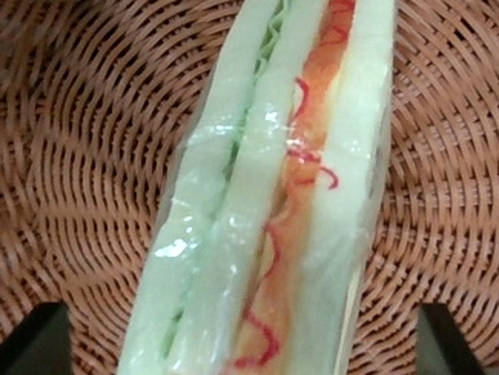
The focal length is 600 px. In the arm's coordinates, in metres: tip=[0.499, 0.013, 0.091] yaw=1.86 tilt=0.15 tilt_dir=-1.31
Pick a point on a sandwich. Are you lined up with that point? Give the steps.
Sandwich: at (275, 228)
Where the gripper would land: (264, 318)
Offset right in the picture: about 0.006 m
Offset up in the picture: about 0.032 m
Picture right, in the arm's axes = (cos(yaw), sin(yaw)) = (cos(1.86), sin(1.86)) = (-0.285, 0.958)
Picture up, in the arm's axes = (-sin(yaw), cos(yaw)) = (-0.958, -0.285)
Move = offset right * picture right + offset up * picture up = 0.006 * (-0.285, 0.958) + 0.032 * (-0.958, -0.285) = (-0.032, -0.003) m
Goal = tip + move = (0.499, 0.013) + (-0.032, -0.003) = (0.467, 0.010) m
Length of the move = sqrt((-0.032)^2 + (-0.003)^2) = 0.032 m
Lined up (within 0.02 m)? 0.032 >= 0.02, so no
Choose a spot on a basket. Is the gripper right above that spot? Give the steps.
Basket: at (13, 103)
Where the gripper would land: (264, 318)
Offset right in the picture: about -0.120 m
Offset up in the picture: about 0.049 m
Picture right, in the arm's axes = (cos(yaw), sin(yaw)) = (cos(1.86), sin(1.86)) = (-0.285, 0.958)
Picture up, in the arm's axes = (-sin(yaw), cos(yaw)) = (-0.958, -0.285)
Move = offset right * picture right + offset up * picture up = -0.120 * (-0.285, 0.958) + 0.049 * (-0.958, -0.285) = (-0.013, -0.129) m
Goal = tip + move = (0.499, 0.013) + (-0.013, -0.129) = (0.486, -0.116) m
Length of the move = sqrt((-0.013)^2 + (-0.129)^2) = 0.130 m
Lined up (within 0.02 m)? 0.130 >= 0.02, so no
